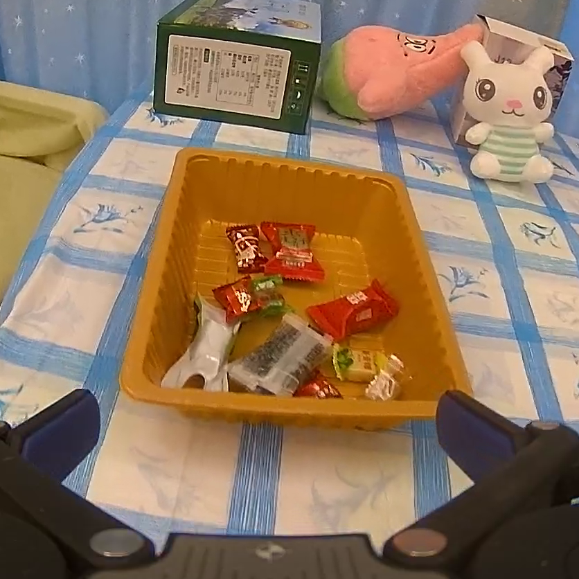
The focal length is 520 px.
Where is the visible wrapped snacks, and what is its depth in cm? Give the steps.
Pixel: (284, 360)
Endpoints: (263, 343), (303, 383)
Apparent size = √((303 - 263)² + (383 - 343)²) = 57 px
Real size ≈ 4.0 cm
Distance from the camera = focal length × real size / apparent size = 520 × 4.0 / 57 = 36.5 cm
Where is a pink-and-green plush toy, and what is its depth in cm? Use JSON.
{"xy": [394, 67], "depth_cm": 65.2}
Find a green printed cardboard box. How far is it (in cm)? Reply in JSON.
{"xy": [238, 70], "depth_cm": 61.1}
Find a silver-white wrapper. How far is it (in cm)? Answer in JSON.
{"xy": [203, 351], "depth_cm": 34.8}
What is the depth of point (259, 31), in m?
0.584
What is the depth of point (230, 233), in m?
0.467
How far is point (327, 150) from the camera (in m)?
0.640
